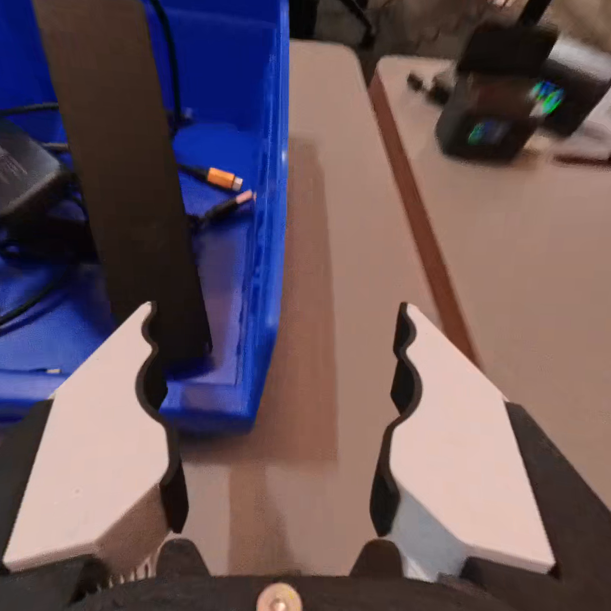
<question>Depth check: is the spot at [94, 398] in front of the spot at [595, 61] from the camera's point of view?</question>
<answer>yes</answer>
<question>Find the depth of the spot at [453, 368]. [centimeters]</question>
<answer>9.9</answer>
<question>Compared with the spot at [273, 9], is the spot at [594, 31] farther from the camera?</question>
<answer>yes</answer>
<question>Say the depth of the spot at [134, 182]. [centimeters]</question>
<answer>18.9</answer>
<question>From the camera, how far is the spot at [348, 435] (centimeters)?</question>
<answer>21.9</answer>
